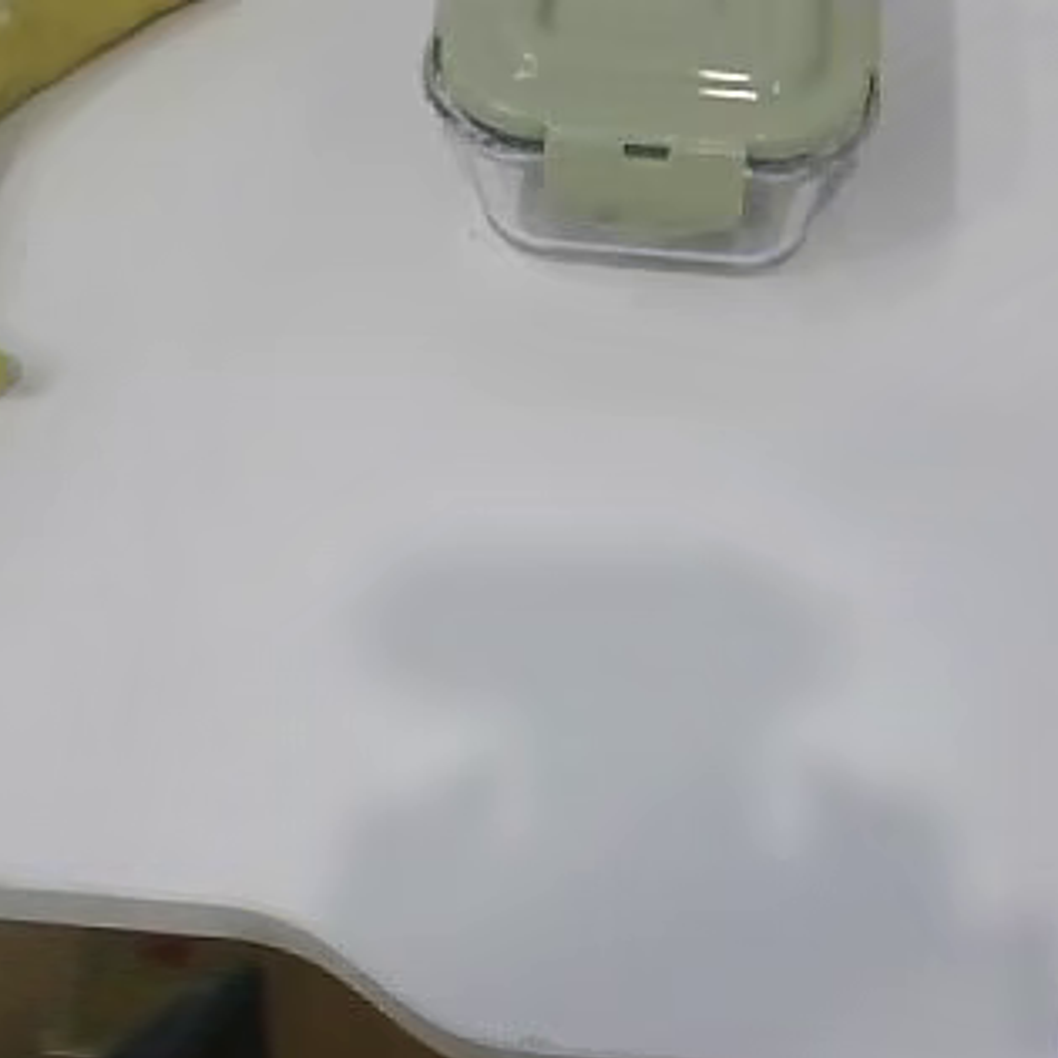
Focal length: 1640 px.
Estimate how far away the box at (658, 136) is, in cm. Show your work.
Real size ≈ 9.5 cm
Opposite edges: (451, 136), (868, 136)
Size in pixels = 868 − 451 = 417 px
Distance = focal length × real size / size in pixels = 1640 × 9.5 / 417 = 37.4 cm
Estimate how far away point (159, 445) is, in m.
0.385
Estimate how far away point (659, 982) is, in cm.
32.3
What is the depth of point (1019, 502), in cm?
38.8
